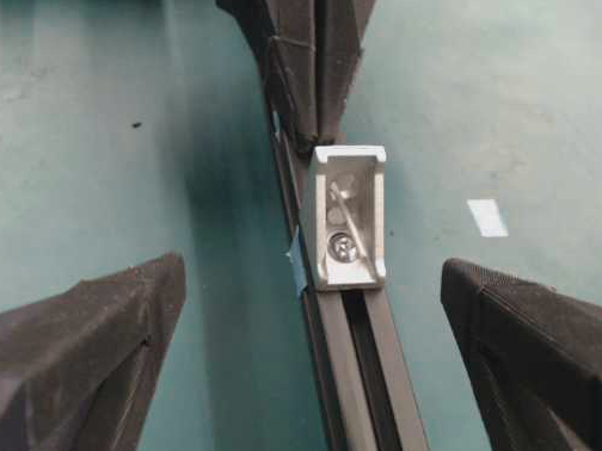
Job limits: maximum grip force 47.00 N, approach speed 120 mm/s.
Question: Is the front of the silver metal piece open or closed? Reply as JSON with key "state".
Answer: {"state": "open"}

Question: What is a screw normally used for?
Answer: Fastening parts together

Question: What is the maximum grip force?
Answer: 47.00 N

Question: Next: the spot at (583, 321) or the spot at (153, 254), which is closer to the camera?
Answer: spot at (583, 321)

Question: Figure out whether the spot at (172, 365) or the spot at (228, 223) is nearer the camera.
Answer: spot at (172, 365)

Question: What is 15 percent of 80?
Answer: Fifteen percent of 80 is 12.

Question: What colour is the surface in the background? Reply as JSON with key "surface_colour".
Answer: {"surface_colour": "green"}

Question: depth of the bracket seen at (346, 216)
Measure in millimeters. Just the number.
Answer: 210

